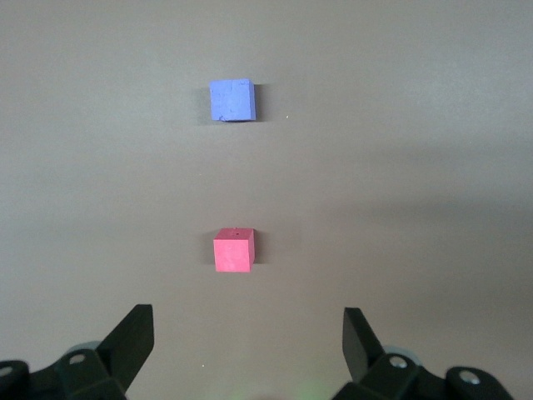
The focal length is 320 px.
Query: How far should the hand move laterally to line up with the pinkish-red cube at x=234, y=242 in cm?
Result: 4.8 to the left
Query: up or down in the picture so the gripper points at the purple-blue cube at x=231, y=96
Result: up
Query: How far does the hand have to reach forward to get level with the pinkish-red cube at x=234, y=242 in cm?
Result: 37.3
Query: left or right of the gripper, the purple-blue cube at x=231, y=96?
Result: left
